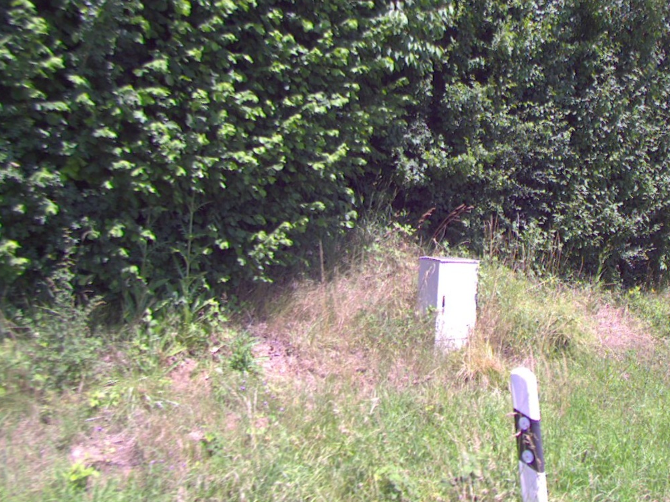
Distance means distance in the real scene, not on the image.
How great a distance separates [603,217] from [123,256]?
7.69 m

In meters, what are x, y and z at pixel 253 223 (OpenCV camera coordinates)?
(-0.84, -0.27, 7.16)

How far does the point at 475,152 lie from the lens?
28.6ft

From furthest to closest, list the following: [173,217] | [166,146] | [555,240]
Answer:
[555,240], [173,217], [166,146]

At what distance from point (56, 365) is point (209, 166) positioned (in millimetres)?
1871

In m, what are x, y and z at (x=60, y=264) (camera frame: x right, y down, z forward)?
(-2.00, 0.10, 5.16)

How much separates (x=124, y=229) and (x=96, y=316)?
69cm

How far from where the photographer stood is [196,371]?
535 cm

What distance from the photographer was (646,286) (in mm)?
9883

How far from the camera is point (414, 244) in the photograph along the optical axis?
28.7ft

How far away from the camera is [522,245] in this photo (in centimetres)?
946

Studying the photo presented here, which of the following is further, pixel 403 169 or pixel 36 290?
pixel 403 169

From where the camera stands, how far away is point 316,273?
24.5 ft

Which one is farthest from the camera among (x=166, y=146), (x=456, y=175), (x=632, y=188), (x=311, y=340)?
(x=632, y=188)

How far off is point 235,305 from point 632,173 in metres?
7.16

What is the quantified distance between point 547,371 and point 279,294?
2979 millimetres

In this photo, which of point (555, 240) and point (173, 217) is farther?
point (555, 240)

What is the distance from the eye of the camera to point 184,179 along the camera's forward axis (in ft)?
18.3

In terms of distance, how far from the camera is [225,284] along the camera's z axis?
6.31 meters

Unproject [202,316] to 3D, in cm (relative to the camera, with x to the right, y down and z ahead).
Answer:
(-111, 54, 580)

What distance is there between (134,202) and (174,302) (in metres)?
0.88

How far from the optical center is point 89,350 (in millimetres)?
4845

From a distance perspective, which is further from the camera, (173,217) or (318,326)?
(318,326)
